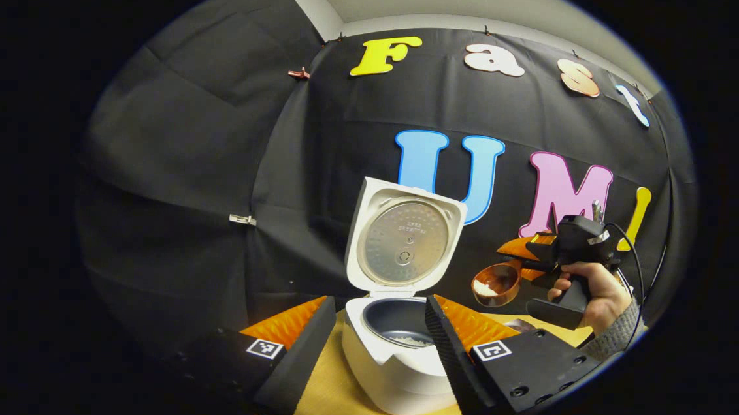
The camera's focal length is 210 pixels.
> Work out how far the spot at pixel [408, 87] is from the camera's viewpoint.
Approximately 63.0 centimetres
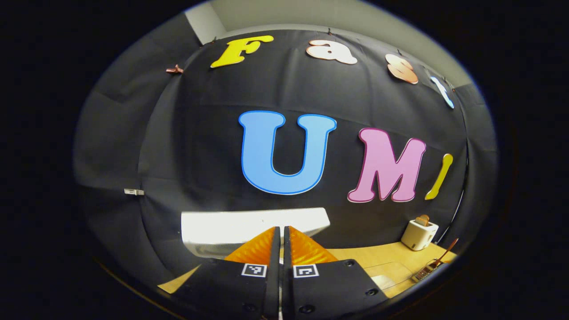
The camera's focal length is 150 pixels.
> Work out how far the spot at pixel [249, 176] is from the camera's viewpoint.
Approximately 48.2 centimetres
